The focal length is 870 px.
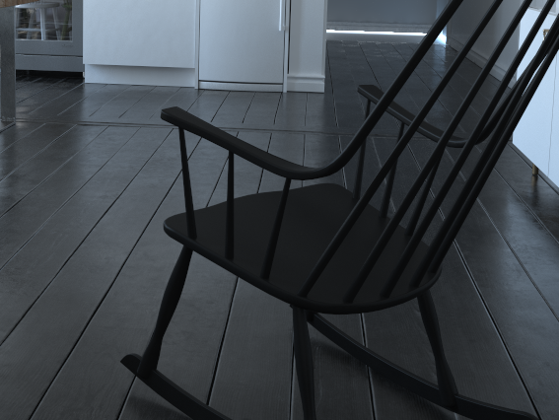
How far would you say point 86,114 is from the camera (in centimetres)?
485

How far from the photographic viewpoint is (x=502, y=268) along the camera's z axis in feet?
9.08

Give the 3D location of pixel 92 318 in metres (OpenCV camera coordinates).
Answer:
(-0.48, 0.27, 2.28)

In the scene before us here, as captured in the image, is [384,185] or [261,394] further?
[384,185]

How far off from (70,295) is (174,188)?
3.64ft

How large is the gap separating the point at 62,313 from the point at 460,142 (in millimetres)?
1148

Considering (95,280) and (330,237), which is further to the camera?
(95,280)

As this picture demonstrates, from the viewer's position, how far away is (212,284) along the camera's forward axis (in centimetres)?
254

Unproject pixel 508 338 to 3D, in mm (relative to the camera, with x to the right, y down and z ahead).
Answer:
(569, 312, 2293)

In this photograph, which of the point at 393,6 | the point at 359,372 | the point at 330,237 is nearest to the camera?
the point at 330,237

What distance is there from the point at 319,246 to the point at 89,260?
110 cm

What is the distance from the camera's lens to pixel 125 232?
9.64ft

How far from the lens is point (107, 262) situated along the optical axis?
8.75ft

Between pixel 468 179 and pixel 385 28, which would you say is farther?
pixel 385 28

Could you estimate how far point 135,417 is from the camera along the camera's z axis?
1849 mm

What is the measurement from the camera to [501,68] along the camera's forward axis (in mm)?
6633

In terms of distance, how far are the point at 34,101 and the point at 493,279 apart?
3.42 meters

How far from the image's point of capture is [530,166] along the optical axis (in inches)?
160

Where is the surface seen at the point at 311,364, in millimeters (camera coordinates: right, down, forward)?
(55, 272, 1643)

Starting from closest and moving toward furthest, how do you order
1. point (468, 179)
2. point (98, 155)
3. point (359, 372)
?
point (468, 179) < point (359, 372) < point (98, 155)

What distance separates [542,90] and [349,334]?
166 centimetres

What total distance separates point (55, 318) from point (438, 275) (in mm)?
1024

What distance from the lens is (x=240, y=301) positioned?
2.43 meters
